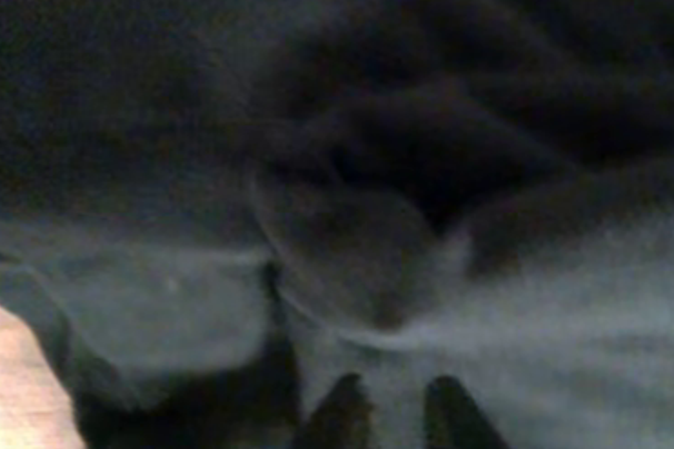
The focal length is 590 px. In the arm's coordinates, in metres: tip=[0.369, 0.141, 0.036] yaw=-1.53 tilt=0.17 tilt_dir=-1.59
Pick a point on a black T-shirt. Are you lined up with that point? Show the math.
Black T-shirt: pixel (638, 282)
Where the gripper would land: (377, 323)
Gap right in the picture ≈ 0.050 m
Gap up in the picture ≈ 0.007 m
Picture right, in the arm's axes = (cos(yaw), sin(yaw)) = (cos(-1.53), sin(-1.53)) = (0.041, -0.999)
Picture up, in the arm's axes = (-sin(yaw), cos(yaw)) = (0.999, 0.041)
Move = gap right × picture right + gap up × picture up = 0.050 × (0.041, -0.999) + 0.007 × (0.999, 0.041) = (0.009, -0.050) m
Target = tip + move = (0.369, 0.141) + (0.009, -0.050) = (0.378, 0.091) m
Length of the move = √(0.009² + (-0.050)²) = 0.051 m
Lined up (within 0.02 m)? 0.051 ≥ 0.02, so no
